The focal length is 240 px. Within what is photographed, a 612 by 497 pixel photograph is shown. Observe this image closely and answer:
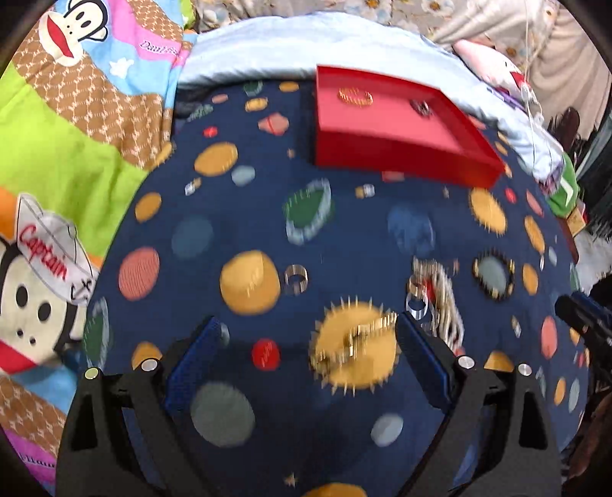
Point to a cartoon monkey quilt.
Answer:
(57, 161)

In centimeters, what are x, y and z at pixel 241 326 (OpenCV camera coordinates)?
(-4.7, 5.6, 15.9)

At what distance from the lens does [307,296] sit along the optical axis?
0.174 metres

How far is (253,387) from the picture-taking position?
0.138 meters

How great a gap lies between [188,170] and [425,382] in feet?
0.935

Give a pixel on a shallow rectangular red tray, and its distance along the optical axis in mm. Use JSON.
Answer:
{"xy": [386, 153], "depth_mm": 216}

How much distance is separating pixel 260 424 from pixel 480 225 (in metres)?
0.291

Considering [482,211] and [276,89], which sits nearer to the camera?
[482,211]

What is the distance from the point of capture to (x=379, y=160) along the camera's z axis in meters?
0.226

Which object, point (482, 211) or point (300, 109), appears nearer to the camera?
point (482, 211)

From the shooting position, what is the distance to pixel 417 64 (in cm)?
46.3

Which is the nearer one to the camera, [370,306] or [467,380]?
[467,380]

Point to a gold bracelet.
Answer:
[356,96]

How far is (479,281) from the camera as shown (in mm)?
184

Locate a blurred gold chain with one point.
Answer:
(356, 338)

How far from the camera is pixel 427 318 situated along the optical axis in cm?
16.7

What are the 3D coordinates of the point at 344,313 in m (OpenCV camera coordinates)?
(0.028, 0.048, 0.168)

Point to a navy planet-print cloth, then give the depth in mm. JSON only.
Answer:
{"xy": [344, 237], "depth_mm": 201}

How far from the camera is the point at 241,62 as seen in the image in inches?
13.48

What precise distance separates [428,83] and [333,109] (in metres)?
0.280

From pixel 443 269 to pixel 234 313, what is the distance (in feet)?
0.601

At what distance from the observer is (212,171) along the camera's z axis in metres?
0.236
